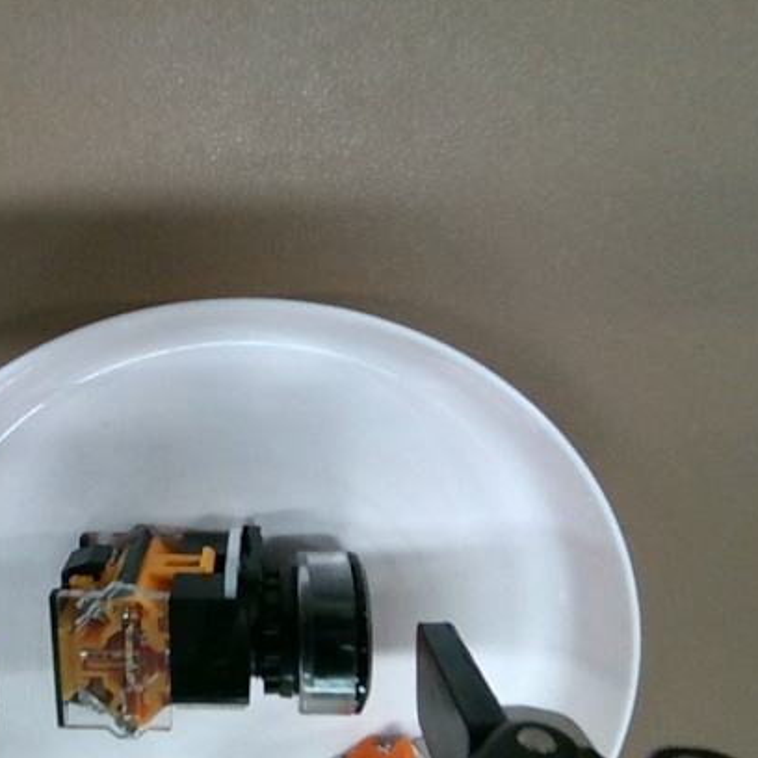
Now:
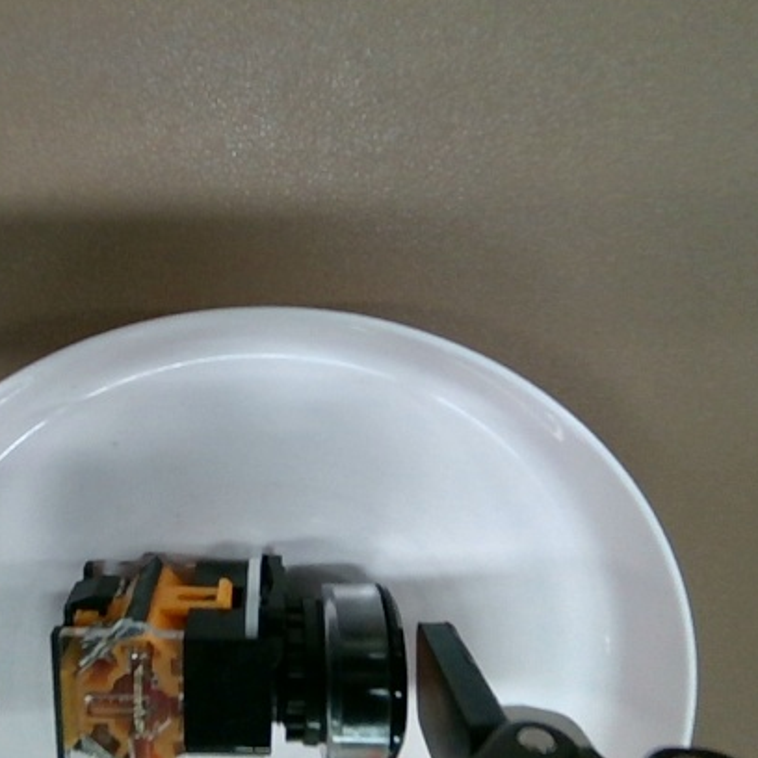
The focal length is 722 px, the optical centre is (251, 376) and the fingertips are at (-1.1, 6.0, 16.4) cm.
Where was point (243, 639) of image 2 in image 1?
[222, 599]
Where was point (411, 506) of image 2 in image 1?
[381, 482]
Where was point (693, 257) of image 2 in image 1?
[638, 249]
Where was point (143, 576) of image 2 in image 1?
[134, 546]
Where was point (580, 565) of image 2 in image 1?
[538, 537]
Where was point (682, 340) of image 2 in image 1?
[630, 327]
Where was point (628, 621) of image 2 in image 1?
[582, 587]
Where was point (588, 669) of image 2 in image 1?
[545, 631]
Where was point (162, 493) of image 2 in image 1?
[151, 469]
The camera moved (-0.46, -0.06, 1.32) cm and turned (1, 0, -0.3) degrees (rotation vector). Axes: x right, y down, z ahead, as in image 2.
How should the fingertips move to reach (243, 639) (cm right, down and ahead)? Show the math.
In image 1: (222, 599)
Lens distortion: small
Without the rotation = (222, 599) rotated by (-1, 0, 0.3) degrees = (221, 613)
Shift in y = 613 - 639 = -26 px
Pixels from centre = 613 - 376 = 237 px
Depth = (focal length * move down - pixels from centre * move ahead) / shift = (722 * (-0.06) - 237 * 1.32) / (-26) = (-43.32 - 312.84) / (-26) = -356.16 / (-26) = 13.7 cm
Right of the camera = (x - centre x) * depth / focal length = (243 - 251) * 13.7 / 722 = -0.2 cm
Down from the camera = (y - centre y) * depth / focal length = (639 - 376) * 13.7 / 722 = 5.0 cm
Offset = (right, down, depth) - fingertips = (-0.2, 5.0, 13.7) - (-1.1, 6.0, 16.4) = (0.9, -1.0, -2.7) cm
Is that point where the fingertips would close? maybe
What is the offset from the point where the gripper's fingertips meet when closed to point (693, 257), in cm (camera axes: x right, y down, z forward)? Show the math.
In image 1: (638, 249)
Lens distortion: small
Without the rotation = (638, 249) rotated by (-1, 0, 0.3) degrees = (638, 264)
Shift in x = 638 - 693 = -55 px
Pixels from centre = 638 - 251 = 387 px
Depth = (focal length * move right - pixels from centre * move ahead) / shift = (722 * (-0.46) - 387 * 1.32) / (-55) = (-332.12 - 510.84) / (-55) = -842.96 / (-55) = 15.3 cm
Right of the camera: about 9.5 cm
Down from the camera: about -2.6 cm
Offset = (right, down, depth) - fingertips = (9.5, -2.6, 15.3) - (-1.1, 6.0, 16.4) = (10.6, -8.6, -1.1) cm
Is that point where the fingertips would close? no
